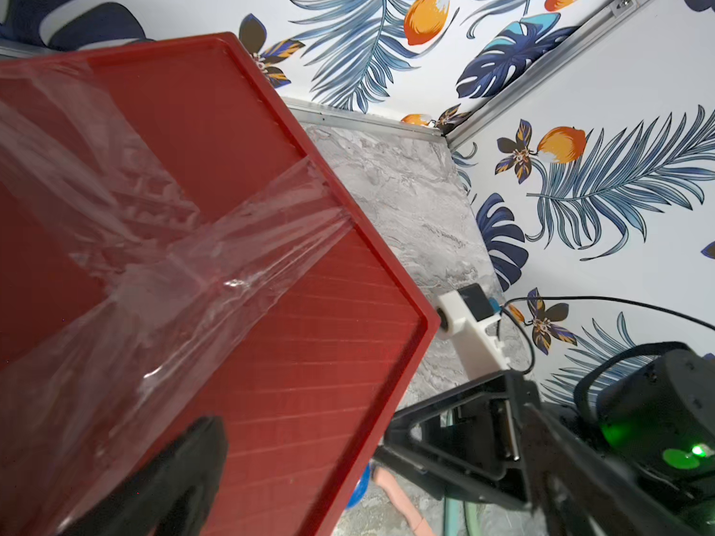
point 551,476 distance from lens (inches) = 3.3
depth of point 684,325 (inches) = 19.6
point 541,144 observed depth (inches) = 24.8
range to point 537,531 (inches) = 20.3
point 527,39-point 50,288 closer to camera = point 50,288
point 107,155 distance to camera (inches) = 5.1
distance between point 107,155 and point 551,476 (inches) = 7.1
